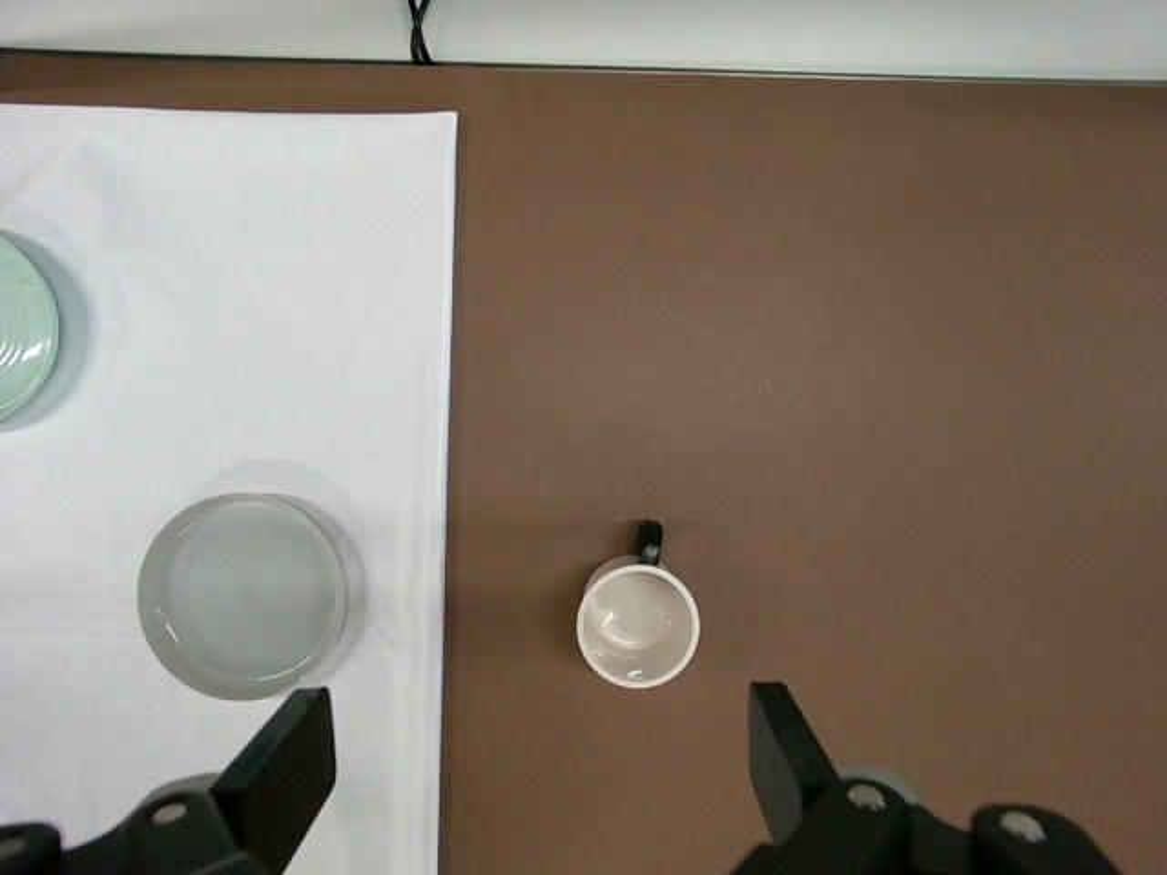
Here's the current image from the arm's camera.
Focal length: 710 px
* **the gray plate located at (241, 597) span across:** 193 millimeters
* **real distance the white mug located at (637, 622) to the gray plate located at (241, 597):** 359 millimeters
